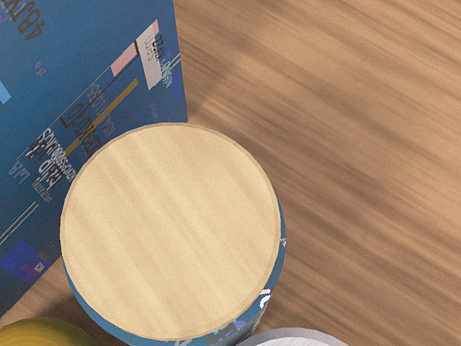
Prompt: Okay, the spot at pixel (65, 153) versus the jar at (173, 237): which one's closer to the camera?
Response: the jar at (173, 237)

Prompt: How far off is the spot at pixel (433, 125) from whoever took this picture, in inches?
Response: 16.8 inches

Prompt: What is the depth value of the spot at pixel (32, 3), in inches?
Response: 8.6 inches

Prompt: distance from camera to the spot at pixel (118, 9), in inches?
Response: 10.4 inches

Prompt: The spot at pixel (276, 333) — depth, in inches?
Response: 11.3 inches

